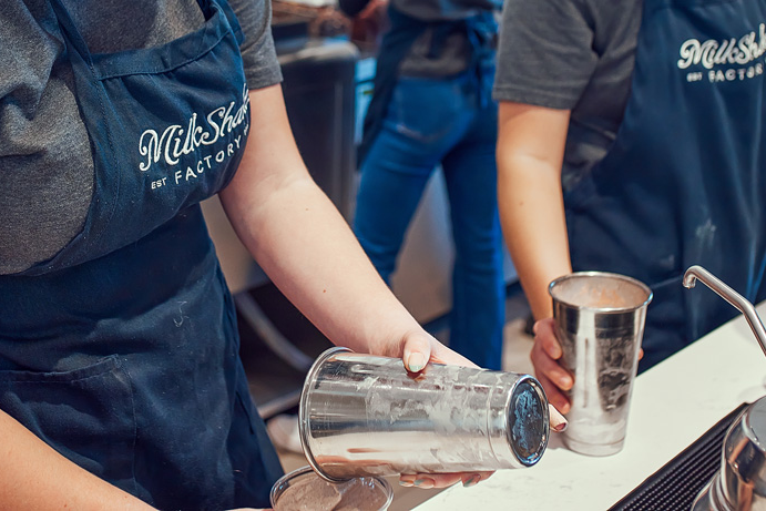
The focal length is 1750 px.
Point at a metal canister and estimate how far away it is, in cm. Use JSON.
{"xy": [417, 419], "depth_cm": 119.6}
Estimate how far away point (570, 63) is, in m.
1.71
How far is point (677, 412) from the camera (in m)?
1.52
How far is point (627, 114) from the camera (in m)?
1.75
